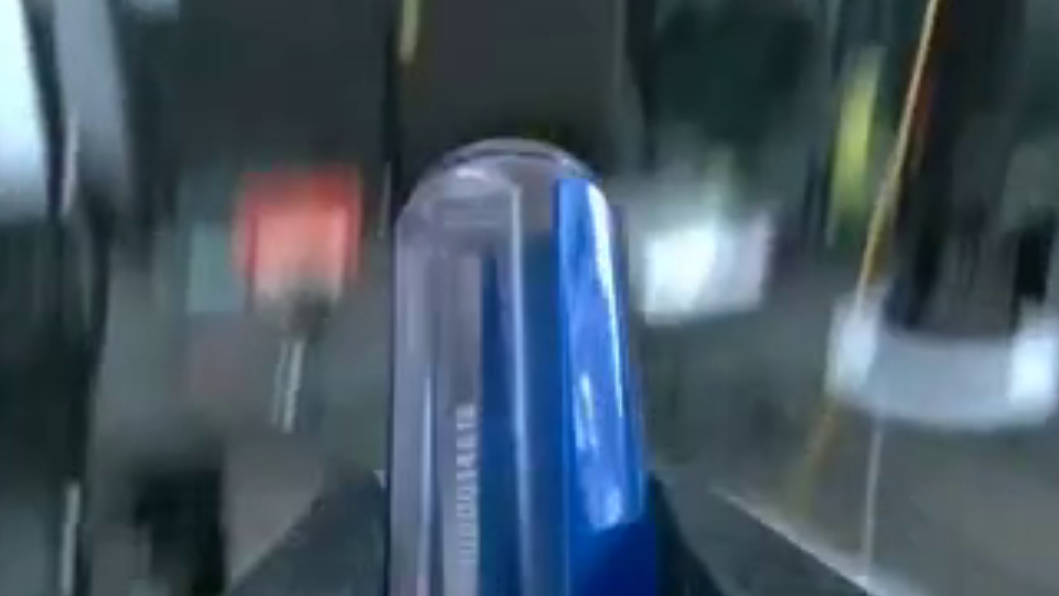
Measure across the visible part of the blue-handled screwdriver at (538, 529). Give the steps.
Actual size ≈ 2.2 cm
Edge pixels: (392, 529), (653, 529)
Size in the image = 653 - 392 = 261 px
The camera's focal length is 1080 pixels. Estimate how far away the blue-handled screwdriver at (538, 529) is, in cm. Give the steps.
Depth = focal length × actual size / size in the image = 1080 × 2.2 / 261 = 9.1 cm
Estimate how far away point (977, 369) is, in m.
1.970
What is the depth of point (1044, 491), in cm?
289.8
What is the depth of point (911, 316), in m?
2.032
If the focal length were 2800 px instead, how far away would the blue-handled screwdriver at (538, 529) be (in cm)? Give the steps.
Depth = focal length × actual size / size in the image = 2800 × 2.2 / 261 = 23.6 cm
